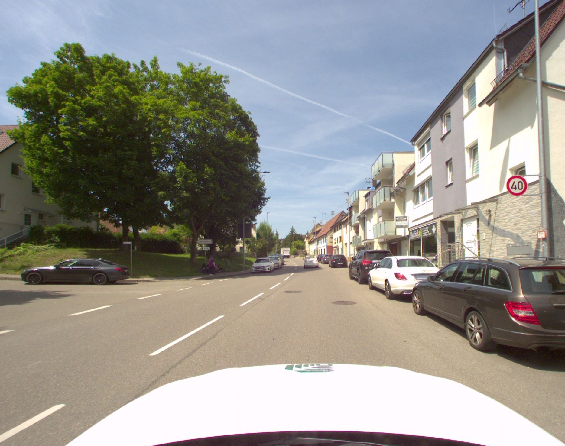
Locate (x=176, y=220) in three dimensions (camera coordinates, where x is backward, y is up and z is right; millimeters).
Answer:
(-25091, 85, -8628)

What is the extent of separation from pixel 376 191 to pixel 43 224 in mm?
31113

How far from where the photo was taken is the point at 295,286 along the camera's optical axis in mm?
14262

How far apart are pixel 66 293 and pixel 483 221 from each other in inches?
703

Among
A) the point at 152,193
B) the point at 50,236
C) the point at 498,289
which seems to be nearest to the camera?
the point at 498,289

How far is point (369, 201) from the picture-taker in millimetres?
33163

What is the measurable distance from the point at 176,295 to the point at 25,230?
22.2 meters

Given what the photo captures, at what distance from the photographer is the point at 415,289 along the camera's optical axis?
7359 millimetres

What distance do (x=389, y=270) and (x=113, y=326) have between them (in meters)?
7.97

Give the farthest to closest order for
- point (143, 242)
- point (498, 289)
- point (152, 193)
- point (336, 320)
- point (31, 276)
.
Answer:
point (143, 242) > point (152, 193) > point (31, 276) > point (336, 320) > point (498, 289)

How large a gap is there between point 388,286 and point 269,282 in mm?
8687

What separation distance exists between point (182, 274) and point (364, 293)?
1637 centimetres

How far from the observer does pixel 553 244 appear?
305 inches

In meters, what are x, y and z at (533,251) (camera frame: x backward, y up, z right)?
(-8.36, -0.85, 7.69)

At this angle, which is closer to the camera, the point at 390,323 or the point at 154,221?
the point at 390,323

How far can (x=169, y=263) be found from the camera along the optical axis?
86.9ft

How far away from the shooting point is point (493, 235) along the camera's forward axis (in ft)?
33.9

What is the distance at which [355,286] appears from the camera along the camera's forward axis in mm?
13795

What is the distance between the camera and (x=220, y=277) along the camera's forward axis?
76.5 feet

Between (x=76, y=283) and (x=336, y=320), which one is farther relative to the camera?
(x=76, y=283)

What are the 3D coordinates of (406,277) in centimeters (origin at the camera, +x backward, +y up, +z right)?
(-873, -167, 387)

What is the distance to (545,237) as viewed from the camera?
298 inches

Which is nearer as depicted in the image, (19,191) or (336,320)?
(336,320)
